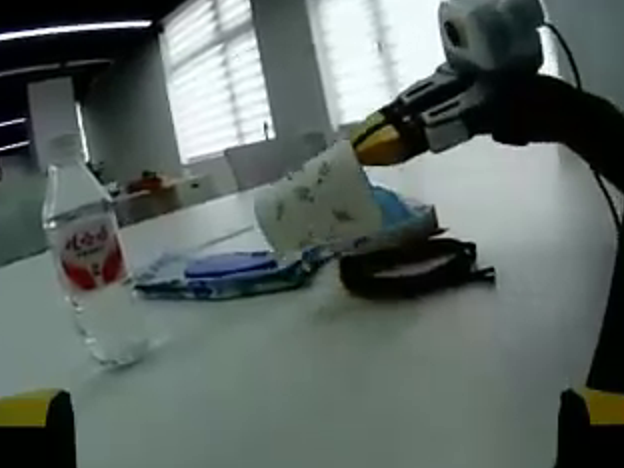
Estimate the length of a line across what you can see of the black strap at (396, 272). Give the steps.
Real size ≈ 11.7 cm
Edge pixels: (343, 283), (475, 257)
Size in the image = √((475 - 343)² + (283 - 257)²) = 135 px
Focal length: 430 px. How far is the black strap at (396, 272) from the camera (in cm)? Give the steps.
Distance = focal length × real size / size in the image = 430 × 11.7 / 135 = 37.3 cm
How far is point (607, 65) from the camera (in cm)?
186.7
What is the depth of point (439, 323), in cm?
27.1
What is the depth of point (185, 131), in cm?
500.6
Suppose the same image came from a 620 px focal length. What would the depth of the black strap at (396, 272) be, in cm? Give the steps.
Distance = focal length × real size / size in the image = 620 × 11.7 / 135 = 53.7 cm
